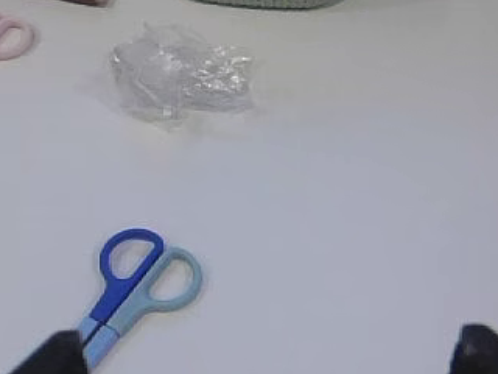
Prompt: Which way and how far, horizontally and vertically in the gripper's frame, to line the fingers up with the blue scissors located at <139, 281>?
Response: 58 mm left / 123 mm down.

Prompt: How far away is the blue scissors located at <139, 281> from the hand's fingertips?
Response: Roughly 262 mm.

